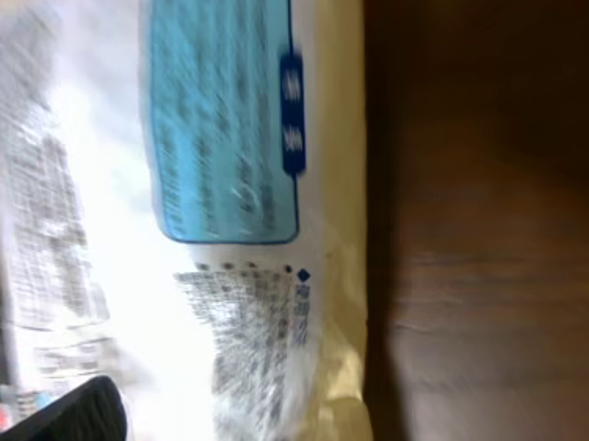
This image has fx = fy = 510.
[request] distance camera the snack bag at pixel (174, 225)
Answer in a sentence.
[reply] Measured from the camera, the snack bag at pixel (174, 225) is 13.4 cm away.
[request] Roughly how far is point (141, 413) from the snack bag at pixel (174, 225) in the actual scene? Answer in a sentence.
[reply] The real-world distance between point (141, 413) and the snack bag at pixel (174, 225) is approximately 5.7 cm.
[request] From this vantage point, how far off is point (332, 424)? Answer in a sentence.
[reply] Seen from the camera, point (332, 424) lies at a depth of 13.2 cm.
[request] Let me know the depth of point (71, 438). Answer in a sentence.
[reply] In this image, the depth of point (71, 438) is roughly 7.7 cm.
[request] Which has the larger distance to the camera, point (71, 96) or point (260, 127)? Answer in a sentence.
[reply] For point (71, 96) versus point (260, 127), the deeper object is point (71, 96).
[request] farther from camera: point (141, 413) or point (555, 99)? Answer in a sentence.
[reply] Given point (141, 413) and point (555, 99), the farther one from the lens is point (141, 413).
[request] From where this photo was taken, how far away is point (168, 124)? Answer in a sentence.
[reply] The range from the camera to point (168, 124) is 13.0 cm.
[request] How far is point (71, 438) located from point (71, 96)? Answer in a sentence.
[reply] A string stretched from point (71, 438) to point (71, 96) would measure 9.6 cm.
